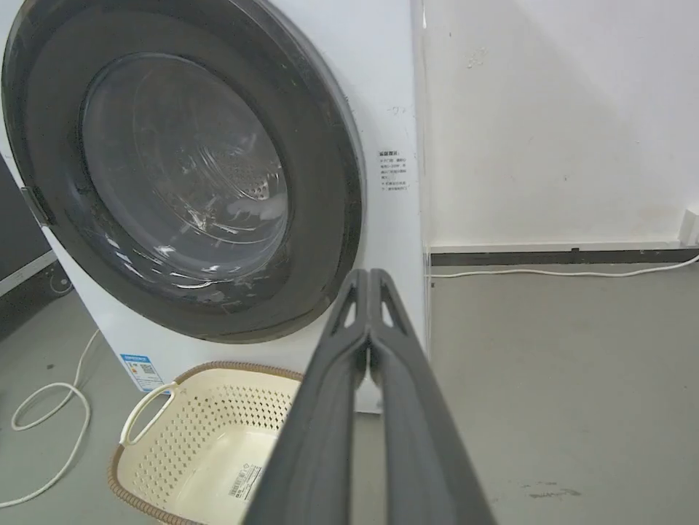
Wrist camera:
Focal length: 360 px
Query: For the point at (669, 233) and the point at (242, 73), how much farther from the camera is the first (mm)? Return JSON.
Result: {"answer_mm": 526}
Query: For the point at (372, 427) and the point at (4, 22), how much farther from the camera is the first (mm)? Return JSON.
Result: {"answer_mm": 223}
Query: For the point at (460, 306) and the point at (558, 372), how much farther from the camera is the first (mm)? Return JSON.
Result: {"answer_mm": 212}
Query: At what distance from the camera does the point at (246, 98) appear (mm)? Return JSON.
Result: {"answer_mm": 378}
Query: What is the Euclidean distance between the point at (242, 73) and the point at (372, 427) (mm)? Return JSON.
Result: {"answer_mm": 579}
